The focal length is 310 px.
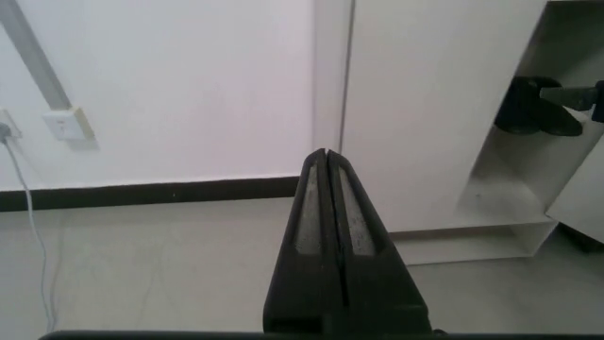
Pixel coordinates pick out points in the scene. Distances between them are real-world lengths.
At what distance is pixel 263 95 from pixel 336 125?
29.3cm

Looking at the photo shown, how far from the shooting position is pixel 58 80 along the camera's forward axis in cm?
63.9

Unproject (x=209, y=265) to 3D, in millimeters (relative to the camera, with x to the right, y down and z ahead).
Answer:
(-213, 217, 721)

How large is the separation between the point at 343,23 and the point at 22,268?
885 millimetres

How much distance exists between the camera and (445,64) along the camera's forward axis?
42.0cm

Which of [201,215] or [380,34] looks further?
[201,215]

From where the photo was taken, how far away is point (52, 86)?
0.64m

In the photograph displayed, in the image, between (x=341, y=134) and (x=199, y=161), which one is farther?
(x=199, y=161)

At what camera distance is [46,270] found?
0.71 m

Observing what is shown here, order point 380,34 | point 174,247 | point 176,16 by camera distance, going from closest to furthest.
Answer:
point 380,34 < point 176,16 < point 174,247

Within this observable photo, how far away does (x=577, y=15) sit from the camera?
584 millimetres

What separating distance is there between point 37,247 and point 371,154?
836 millimetres

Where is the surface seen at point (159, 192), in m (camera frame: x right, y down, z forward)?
(-0.376, 0.049, 0.812)

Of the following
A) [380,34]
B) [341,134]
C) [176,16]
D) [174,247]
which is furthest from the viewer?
[174,247]

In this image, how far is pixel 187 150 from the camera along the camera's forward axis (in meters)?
0.76

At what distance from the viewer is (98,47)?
61.2cm

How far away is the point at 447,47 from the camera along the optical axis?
1.329ft

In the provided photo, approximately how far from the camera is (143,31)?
603 millimetres

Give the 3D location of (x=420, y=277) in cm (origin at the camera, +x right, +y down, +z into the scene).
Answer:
(28.2, 24.2, 71.2)

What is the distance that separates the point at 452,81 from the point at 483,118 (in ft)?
0.32

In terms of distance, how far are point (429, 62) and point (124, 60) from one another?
0.59 metres

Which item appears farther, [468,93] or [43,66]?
[43,66]

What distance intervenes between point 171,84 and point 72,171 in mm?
364
